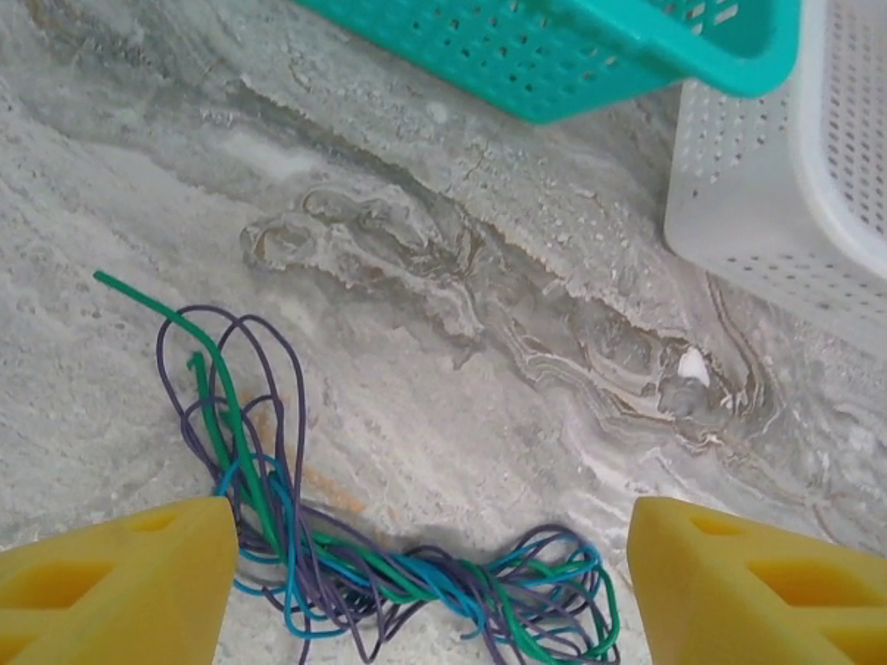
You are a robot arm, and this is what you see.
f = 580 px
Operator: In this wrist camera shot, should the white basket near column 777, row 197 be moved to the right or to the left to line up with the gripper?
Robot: left
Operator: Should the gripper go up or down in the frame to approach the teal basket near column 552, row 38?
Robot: up
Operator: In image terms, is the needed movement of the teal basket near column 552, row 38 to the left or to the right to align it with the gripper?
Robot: left
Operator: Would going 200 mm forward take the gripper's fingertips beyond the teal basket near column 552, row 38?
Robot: yes
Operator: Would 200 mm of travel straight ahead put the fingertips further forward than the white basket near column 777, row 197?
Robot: yes
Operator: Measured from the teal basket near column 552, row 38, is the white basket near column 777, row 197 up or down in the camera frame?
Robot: down
